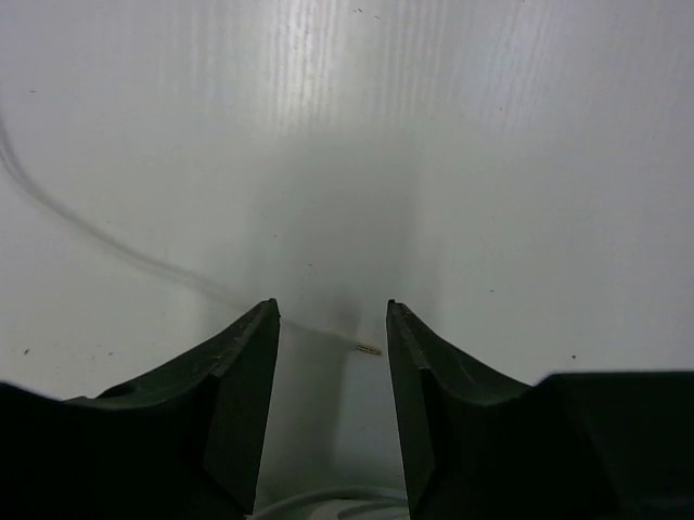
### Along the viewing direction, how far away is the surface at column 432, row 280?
Approximately 172 mm

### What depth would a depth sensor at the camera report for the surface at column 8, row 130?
Approximately 148 mm

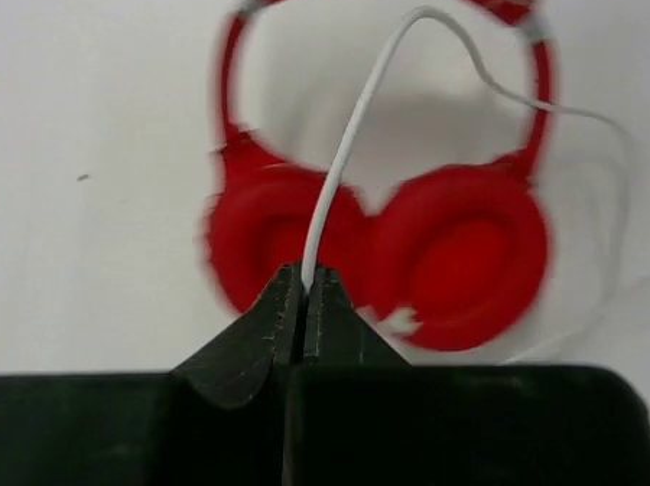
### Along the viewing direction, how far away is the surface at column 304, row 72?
Approximately 383 mm

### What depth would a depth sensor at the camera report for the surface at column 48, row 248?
Approximately 418 mm

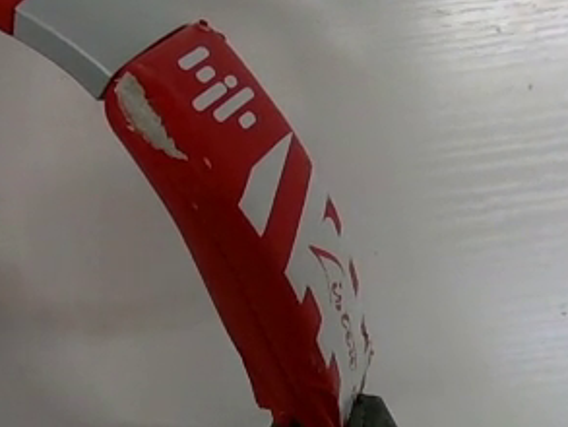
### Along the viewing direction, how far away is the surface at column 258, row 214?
Approximately 106 mm

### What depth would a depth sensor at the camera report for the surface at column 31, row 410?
Approximately 279 mm

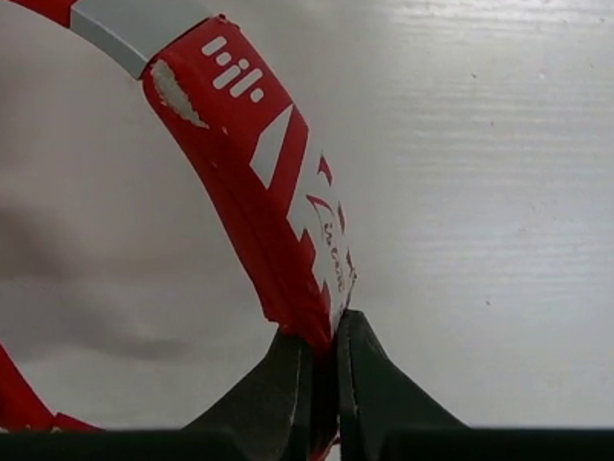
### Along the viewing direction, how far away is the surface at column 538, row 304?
Approximately 248 mm

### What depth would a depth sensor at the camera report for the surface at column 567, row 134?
Approximately 219 mm

